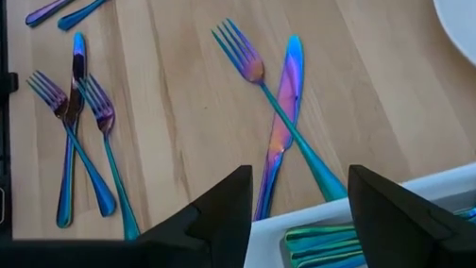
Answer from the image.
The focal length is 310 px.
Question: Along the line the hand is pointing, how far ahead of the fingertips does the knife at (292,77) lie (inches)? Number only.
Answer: 7.0

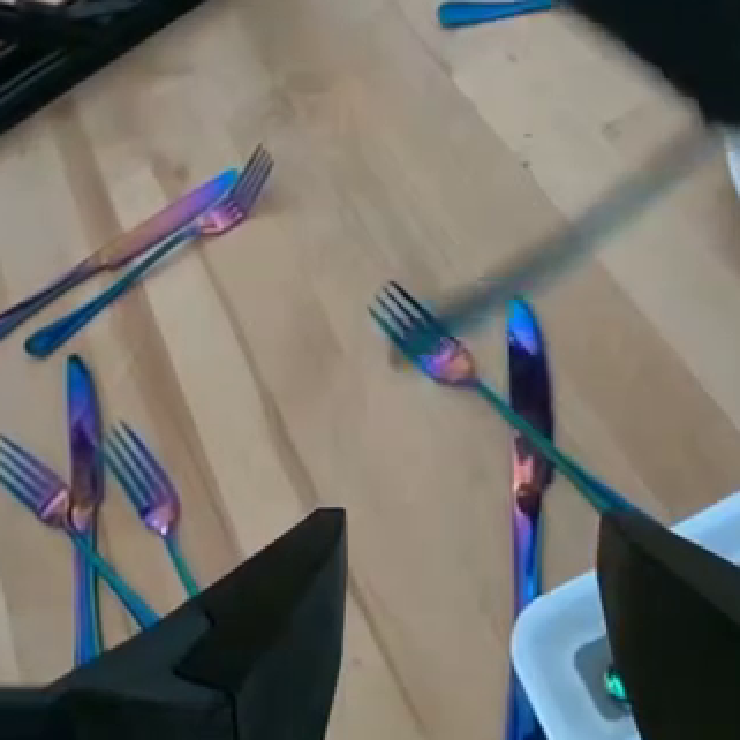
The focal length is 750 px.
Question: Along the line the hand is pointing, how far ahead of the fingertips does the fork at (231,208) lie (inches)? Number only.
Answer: 15.6

